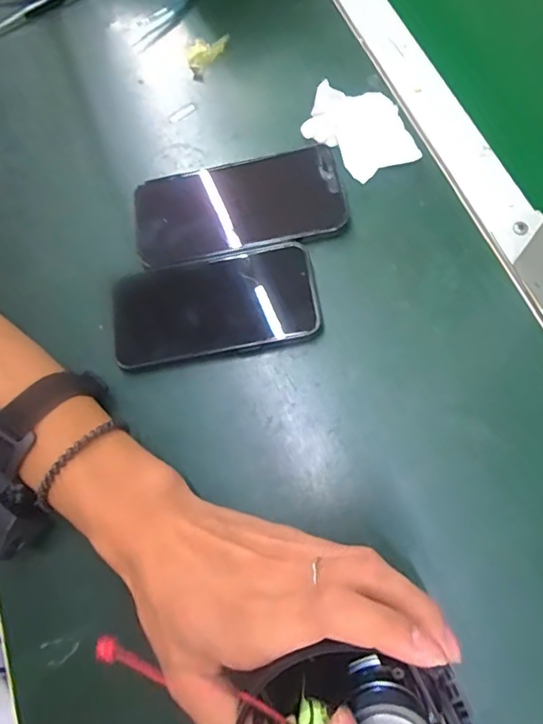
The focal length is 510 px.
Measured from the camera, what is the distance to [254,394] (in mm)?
352

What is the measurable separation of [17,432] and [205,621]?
14.8 centimetres

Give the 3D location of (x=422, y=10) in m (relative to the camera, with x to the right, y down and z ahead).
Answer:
(0.203, -0.471, 0.642)

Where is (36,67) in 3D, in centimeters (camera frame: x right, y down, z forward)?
(-22.2, -27.9, 46.9)

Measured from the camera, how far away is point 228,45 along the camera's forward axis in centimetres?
43.5

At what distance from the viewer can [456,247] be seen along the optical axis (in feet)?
1.188

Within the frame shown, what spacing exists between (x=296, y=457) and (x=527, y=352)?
0.548 feet

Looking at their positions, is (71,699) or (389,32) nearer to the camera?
(71,699)

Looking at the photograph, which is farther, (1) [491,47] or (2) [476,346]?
(1) [491,47]

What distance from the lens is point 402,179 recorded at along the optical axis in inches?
14.96

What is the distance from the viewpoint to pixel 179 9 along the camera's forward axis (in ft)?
1.497

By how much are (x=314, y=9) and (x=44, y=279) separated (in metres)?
0.331

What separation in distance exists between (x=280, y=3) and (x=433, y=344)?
345 millimetres

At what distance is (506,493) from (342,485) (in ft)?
0.331

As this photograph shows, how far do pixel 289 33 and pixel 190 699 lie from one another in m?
0.487

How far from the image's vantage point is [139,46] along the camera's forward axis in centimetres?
45.4

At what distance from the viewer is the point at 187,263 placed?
377mm

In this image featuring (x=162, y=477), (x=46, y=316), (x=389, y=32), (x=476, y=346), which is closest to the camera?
(x=162, y=477)

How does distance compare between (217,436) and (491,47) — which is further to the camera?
(491,47)

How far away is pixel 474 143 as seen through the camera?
0.386 m

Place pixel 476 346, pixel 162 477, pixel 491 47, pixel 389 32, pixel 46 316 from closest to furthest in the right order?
pixel 162 477 < pixel 476 346 < pixel 46 316 < pixel 389 32 < pixel 491 47

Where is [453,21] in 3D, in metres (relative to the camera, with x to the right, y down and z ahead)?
(0.244, -0.458, 0.644)

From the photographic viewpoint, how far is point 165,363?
361 mm
